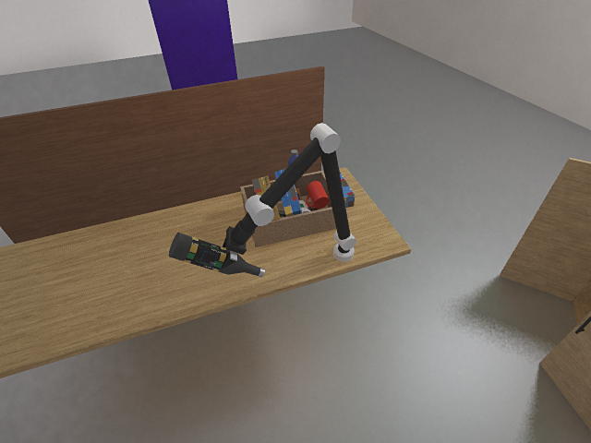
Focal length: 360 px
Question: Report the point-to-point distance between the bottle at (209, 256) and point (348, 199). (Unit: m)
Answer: 0.75

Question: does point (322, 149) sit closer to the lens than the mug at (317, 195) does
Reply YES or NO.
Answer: YES.

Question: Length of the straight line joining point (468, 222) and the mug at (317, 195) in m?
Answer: 1.50

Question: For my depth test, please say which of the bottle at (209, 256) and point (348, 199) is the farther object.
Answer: point (348, 199)

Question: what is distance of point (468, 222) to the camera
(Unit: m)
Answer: 2.49

